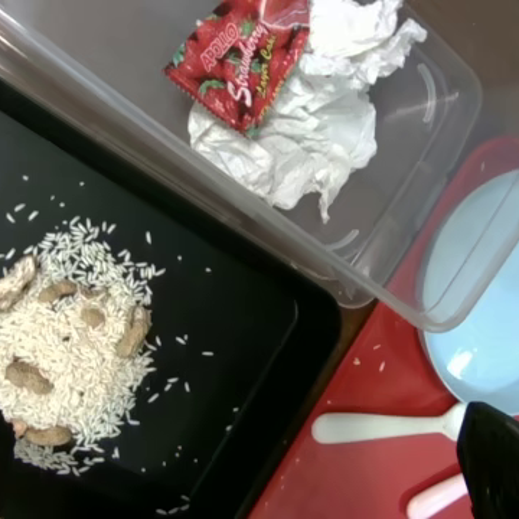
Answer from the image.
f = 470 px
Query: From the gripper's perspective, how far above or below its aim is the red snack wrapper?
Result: 6.0 centimetres up.
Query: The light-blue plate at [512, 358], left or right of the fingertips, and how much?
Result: 22.0 centimetres right.
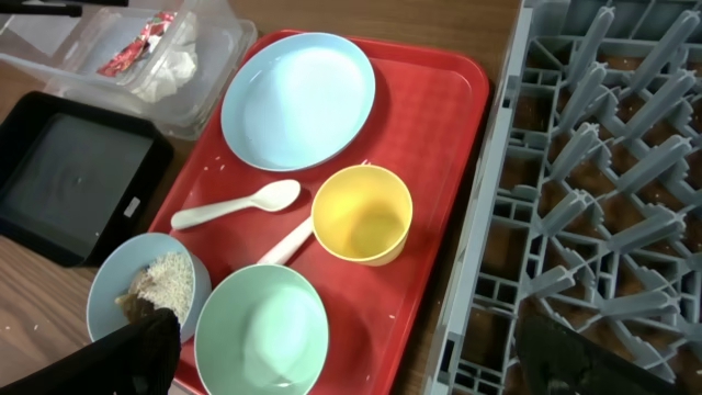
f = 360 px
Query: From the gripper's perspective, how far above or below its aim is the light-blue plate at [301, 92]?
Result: 0.8 centimetres up.
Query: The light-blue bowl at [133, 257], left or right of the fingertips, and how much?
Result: 22.1 centimetres left.
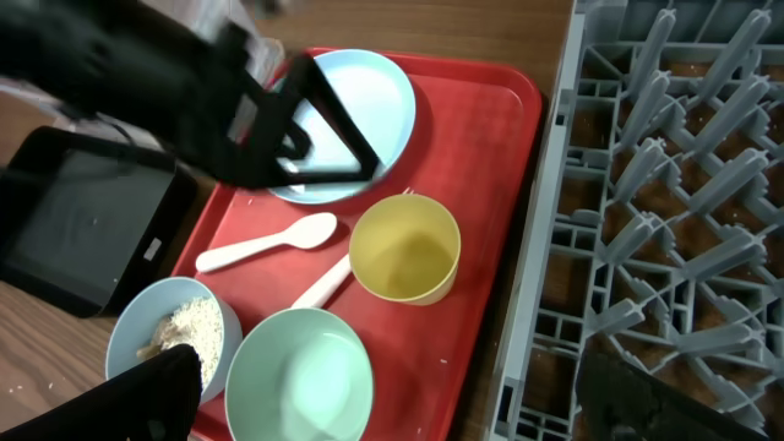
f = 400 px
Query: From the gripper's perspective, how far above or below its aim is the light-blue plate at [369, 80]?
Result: 3.0 centimetres up.
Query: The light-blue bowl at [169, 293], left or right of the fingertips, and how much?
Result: 20.4 centimetres left.
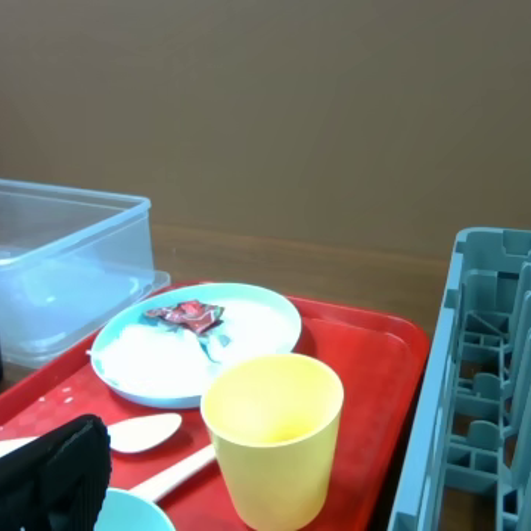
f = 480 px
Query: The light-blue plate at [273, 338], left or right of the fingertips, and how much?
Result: 6.1 centimetres left.
